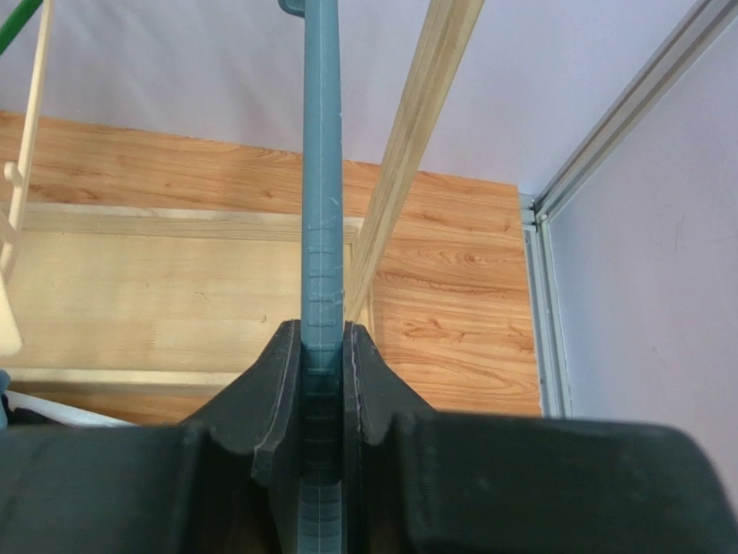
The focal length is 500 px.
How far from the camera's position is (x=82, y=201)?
2.208 feet

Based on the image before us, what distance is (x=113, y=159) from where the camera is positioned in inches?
28.14

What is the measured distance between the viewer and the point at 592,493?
33 millimetres

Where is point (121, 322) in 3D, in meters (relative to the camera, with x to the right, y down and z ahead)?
(-0.315, 0.057, 0.601)

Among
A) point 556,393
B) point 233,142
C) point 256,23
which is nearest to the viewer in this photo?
point 256,23

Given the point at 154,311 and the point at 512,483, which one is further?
the point at 154,311

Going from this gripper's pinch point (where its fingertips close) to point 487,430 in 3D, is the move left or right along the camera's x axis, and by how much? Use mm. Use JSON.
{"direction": "right", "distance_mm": 24}

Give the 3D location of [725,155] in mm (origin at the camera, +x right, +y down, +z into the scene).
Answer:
(356, -122, 532)

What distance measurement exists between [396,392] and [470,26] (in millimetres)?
264

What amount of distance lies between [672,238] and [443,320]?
280 mm

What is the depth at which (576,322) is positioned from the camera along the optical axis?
741mm

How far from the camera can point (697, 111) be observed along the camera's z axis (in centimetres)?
57.2

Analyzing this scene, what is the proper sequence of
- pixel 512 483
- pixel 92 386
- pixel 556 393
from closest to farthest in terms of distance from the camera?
pixel 512 483, pixel 92 386, pixel 556 393

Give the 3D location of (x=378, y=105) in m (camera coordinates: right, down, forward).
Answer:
(0.012, -0.241, 0.696)

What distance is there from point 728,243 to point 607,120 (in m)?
0.254

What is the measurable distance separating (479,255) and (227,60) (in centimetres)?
44.8

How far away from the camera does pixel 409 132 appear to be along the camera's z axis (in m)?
0.369

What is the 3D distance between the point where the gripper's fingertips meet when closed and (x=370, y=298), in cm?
48.8

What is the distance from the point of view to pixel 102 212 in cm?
61.7

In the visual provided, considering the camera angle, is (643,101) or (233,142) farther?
(233,142)

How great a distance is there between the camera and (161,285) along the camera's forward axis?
634 mm

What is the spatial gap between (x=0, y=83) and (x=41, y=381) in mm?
473

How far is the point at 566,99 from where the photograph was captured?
0.676 metres

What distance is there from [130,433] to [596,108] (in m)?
0.764

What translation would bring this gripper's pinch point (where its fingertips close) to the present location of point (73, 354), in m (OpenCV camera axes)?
(-0.346, 0.078, 0.422)

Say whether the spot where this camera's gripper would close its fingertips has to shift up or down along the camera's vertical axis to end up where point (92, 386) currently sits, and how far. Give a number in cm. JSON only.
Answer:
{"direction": "down", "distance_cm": 10.7}

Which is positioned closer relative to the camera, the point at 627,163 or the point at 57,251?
the point at 57,251
